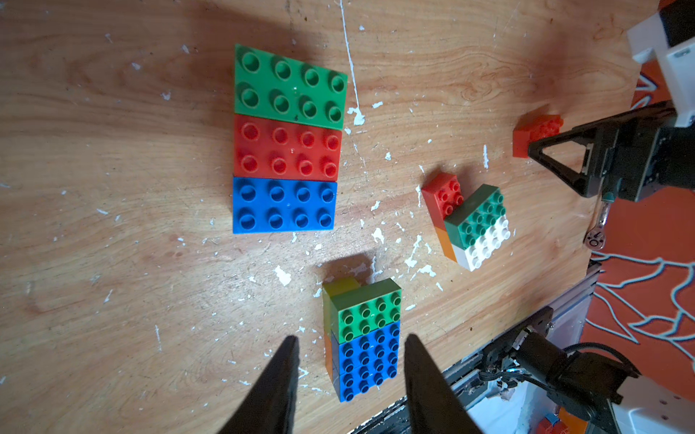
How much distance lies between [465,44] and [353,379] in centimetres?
31.0

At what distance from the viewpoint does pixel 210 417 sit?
0.211 m

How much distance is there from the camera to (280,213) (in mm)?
153

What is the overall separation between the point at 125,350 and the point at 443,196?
0.922 ft

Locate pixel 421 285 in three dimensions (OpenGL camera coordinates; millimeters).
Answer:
(85, -85, -293)

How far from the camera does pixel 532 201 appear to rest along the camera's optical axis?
35.9cm

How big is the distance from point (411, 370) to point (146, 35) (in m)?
0.201

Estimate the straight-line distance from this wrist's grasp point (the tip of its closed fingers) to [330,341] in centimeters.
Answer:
14.6

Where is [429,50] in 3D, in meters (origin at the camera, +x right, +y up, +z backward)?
(0.070, 0.133, -0.217)

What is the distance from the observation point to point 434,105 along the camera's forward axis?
23.4 cm

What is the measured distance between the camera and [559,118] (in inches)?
11.85

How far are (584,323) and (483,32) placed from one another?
0.748 metres

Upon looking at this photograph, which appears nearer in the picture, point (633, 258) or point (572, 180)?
point (572, 180)

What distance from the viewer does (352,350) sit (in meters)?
0.210

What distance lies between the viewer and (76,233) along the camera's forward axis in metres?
0.142

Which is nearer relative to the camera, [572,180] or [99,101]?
[99,101]

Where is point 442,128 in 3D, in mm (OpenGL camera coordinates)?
(92, 78, -246)

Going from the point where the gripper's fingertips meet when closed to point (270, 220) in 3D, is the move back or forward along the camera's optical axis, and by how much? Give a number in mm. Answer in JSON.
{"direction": "forward", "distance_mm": 51}

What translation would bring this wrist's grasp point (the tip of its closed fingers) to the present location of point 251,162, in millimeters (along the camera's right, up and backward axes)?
(-56, 76, -42)

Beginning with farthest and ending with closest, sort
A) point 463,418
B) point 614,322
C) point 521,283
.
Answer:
1. point 614,322
2. point 521,283
3. point 463,418

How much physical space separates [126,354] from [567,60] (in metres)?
0.533

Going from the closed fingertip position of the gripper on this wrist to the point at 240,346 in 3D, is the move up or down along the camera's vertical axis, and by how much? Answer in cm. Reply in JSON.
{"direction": "down", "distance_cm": 5.8}

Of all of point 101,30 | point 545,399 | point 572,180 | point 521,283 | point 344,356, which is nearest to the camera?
point 101,30

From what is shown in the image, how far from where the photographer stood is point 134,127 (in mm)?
141

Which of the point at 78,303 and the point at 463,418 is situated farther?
the point at 78,303

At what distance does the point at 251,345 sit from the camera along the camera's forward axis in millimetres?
211

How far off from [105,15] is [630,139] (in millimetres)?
393
